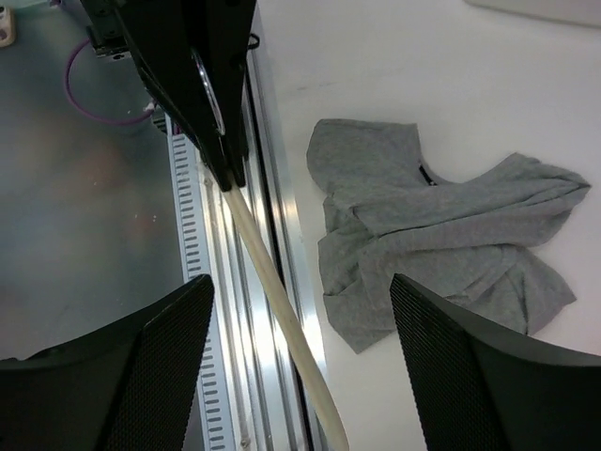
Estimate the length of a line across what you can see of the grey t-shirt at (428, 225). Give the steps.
Physical size: about 30.9 cm
Edge pixels: (324, 237), (570, 211)
Apparent size = sqrt((570 - 324)^2 + (237 - 211)^2) = 247 px
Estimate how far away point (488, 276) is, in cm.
41.4
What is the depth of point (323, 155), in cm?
45.9
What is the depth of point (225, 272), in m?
0.51
